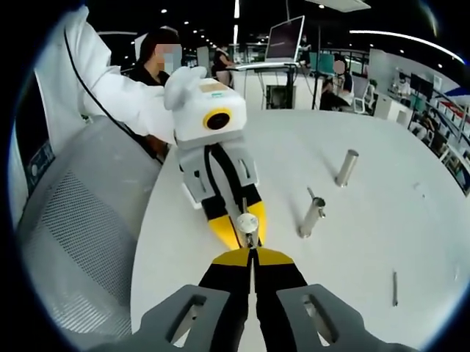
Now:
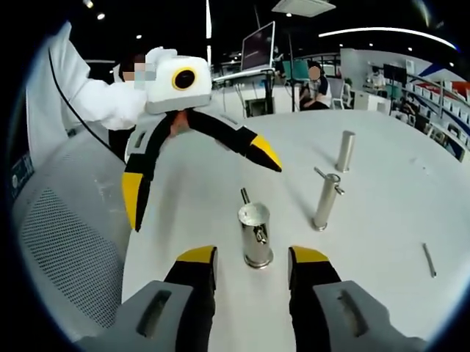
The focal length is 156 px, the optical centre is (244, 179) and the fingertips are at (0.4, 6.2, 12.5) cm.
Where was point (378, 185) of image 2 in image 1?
[370, 206]
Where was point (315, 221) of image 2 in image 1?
[301, 228]
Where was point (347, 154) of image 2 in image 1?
[347, 172]
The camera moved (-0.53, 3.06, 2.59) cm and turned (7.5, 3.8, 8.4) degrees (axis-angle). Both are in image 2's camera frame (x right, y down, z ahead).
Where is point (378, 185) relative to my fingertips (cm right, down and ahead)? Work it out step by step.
In image 1: (370, 206)
Lens distortion: noticeable, but triangulation still works here
With the camera's turn undone = (370, 206) rotated by (-7.5, -3.8, -8.4) degrees = (360, 208)
Parallax in y = 208 - 185 = 23 px
Pixels from centre = 208 - 179 = 29 px
Depth = (focal length * move down - pixels from centre * move ahead) / parallax = (156 * 3.06 - 29 * 2.59) / 23 = (477.36 - 75.11) / 23 = 402.25 / 23 = 17.5 cm
Right of the camera ≈ 20.8 cm
Down from the camera ≈ 1.1 cm
Offset = (right, down, depth) - fingertips = (20.8, 1.1, 17.5) - (0.4, 6.2, 12.5) = (20.4, -5.1, 5.0) cm
Between the fingers? no
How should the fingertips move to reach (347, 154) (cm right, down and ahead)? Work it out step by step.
In image 1: (347, 172)
Lens distortion: noticeable, but triangulation still works here
With the camera's turn undone = (347, 172) rotated by (-7.5, -3.8, -8.4) degrees = (332, 179)
Parallax in y = 179 - 154 = 25 px
Pixels from centre = 179 - 179 = 0 px
Depth = (focal length * move down - pixels from centre * move ahead) / parallax = (156 * 3.06 - 0 * 2.59) / 25 = (477.36 - 0) / 25 = 477.36 / 25 = 19.1 cm
Right of the camera ≈ 15.2 cm
Down from the camera ≈ -3.6 cm
Offset = (right, down, depth) - fingertips = (15.2, -3.6, 19.1) - (0.4, 6.2, 12.5) = (14.8, -9.8, 6.6) cm
Between the fingers? no
